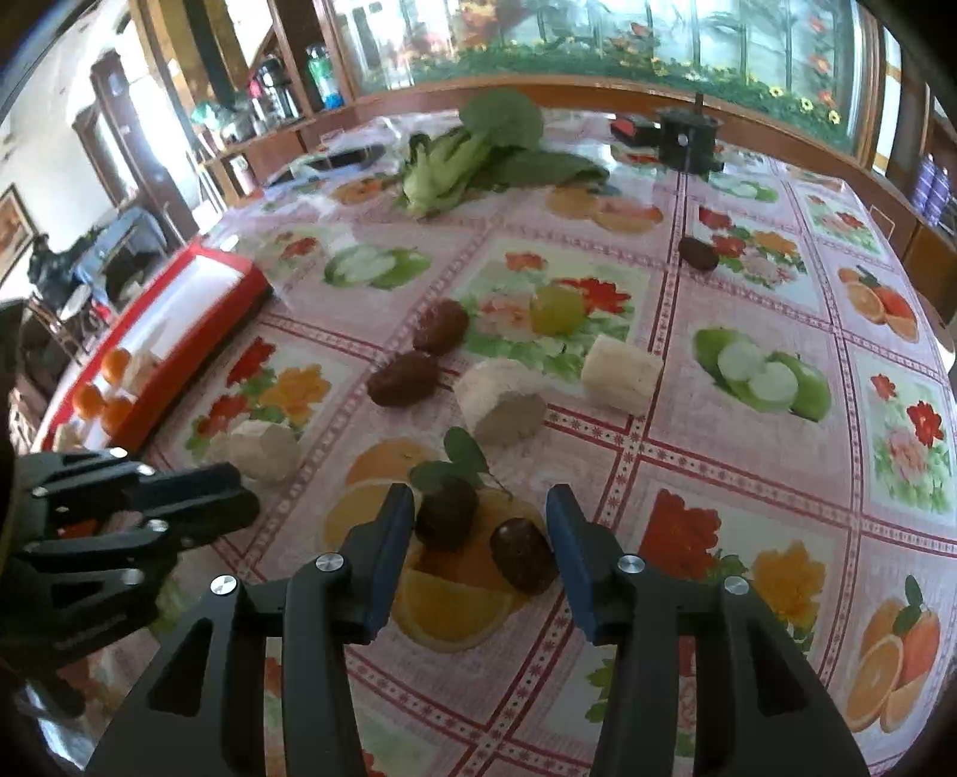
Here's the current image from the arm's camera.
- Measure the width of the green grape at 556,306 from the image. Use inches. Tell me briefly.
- Roughly 1.0 inches.
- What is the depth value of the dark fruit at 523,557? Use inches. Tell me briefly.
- Maybe 4.3 inches.
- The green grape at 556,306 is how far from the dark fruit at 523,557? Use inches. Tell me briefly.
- That's roughly 4.2 inches.
